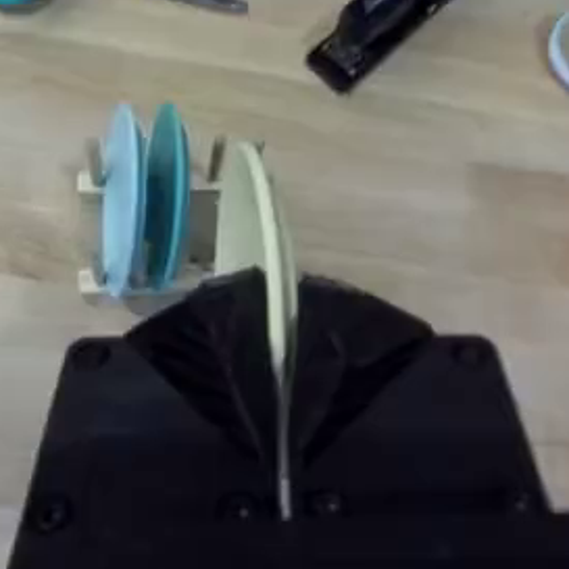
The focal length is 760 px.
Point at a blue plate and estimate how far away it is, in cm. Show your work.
Location: (169, 155)
Opposite edges: (164, 284), (169, 105)
Apparent span = √((169 - 164)² + (284 - 105)²) = 179 px
True span ≈ 10.2 cm
Distance from the camera = focal length × true span / apparent span = 760 × 10.2 / 179 = 43.3 cm
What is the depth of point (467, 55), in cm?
61.2
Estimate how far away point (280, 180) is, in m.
0.54
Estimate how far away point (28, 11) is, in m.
0.56
